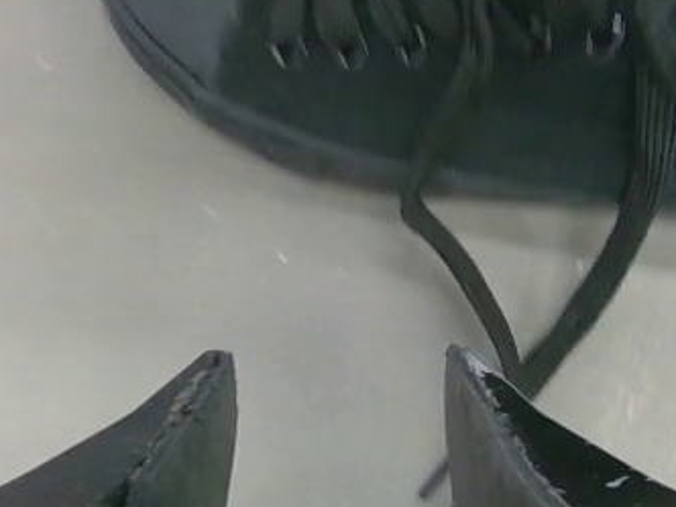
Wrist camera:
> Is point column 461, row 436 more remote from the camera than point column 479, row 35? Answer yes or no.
No
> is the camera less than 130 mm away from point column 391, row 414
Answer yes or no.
No
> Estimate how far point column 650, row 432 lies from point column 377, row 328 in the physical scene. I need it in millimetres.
Somewhere around 82 mm.
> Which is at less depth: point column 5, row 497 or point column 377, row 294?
Point column 5, row 497, by the look of it.
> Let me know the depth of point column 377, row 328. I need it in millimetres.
Approximately 237 mm.
